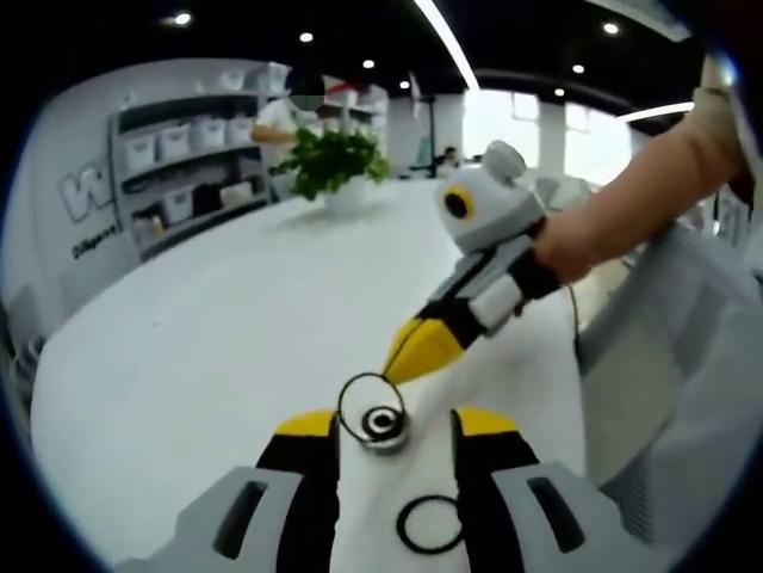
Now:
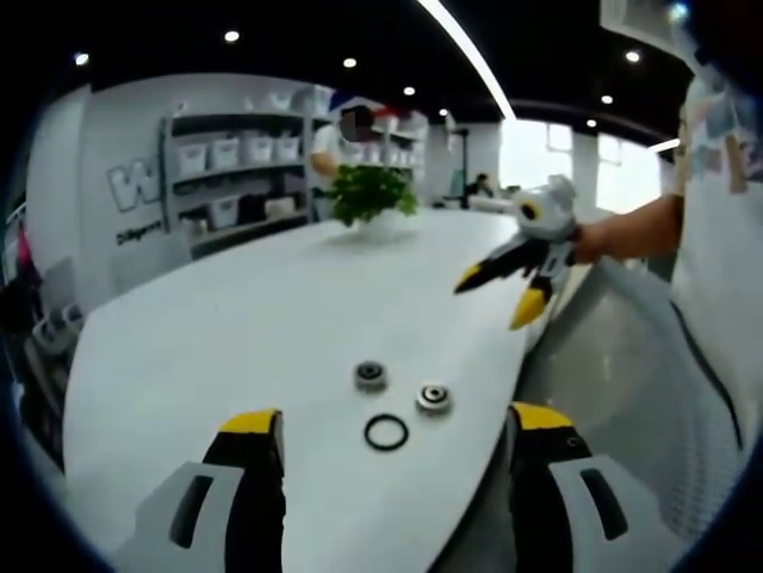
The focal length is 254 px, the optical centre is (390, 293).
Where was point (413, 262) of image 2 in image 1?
[395, 234]
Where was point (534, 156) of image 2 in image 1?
[499, 126]
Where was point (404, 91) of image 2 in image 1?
[363, 64]
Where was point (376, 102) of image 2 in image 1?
[334, 77]
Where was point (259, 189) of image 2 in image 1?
[213, 177]
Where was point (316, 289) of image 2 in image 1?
[276, 281]
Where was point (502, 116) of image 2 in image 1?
[466, 86]
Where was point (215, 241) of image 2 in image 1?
[171, 238]
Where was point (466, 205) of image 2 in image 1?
[434, 175]
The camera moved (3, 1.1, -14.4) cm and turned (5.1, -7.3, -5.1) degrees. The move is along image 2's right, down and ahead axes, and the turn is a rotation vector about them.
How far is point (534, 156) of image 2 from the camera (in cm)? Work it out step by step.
Same point in image 1: (499, 126)
Lens distortion: too large to triangulate
Depth by eye: about 385.9 cm
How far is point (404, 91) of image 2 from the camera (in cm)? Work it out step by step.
Same point in image 1: (363, 64)
Lens distortion: too large to triangulate
Depth by eye: about 341.3 cm
